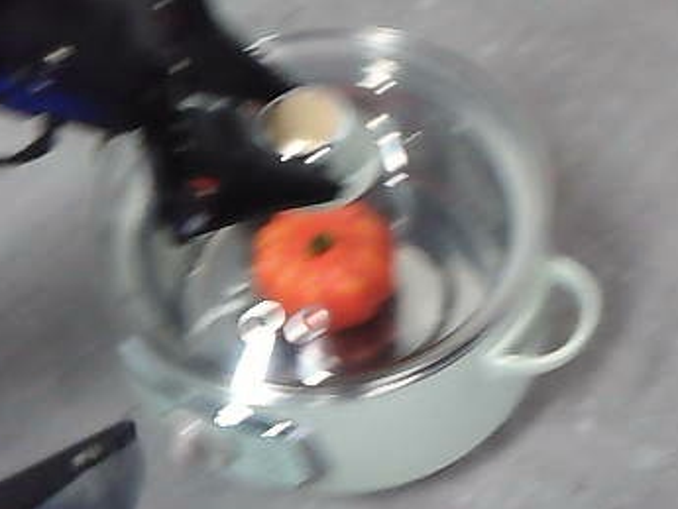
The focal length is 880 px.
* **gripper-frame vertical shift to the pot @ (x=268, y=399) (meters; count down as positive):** 0.130
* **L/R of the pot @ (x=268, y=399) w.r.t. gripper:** left
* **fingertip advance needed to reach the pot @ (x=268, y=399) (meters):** 0.247
